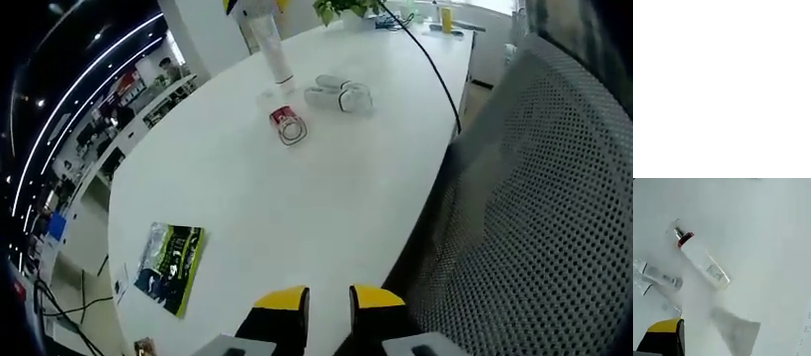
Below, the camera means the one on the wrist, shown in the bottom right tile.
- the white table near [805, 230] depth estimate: 37.4 cm.
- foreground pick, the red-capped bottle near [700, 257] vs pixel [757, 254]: The red-capped bottle near [700, 257].
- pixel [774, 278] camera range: 34.0 cm.
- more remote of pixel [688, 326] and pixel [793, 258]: Pixel [793, 258].
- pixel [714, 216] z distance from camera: 33.0 cm.
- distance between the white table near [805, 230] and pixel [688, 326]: 39.7 cm.
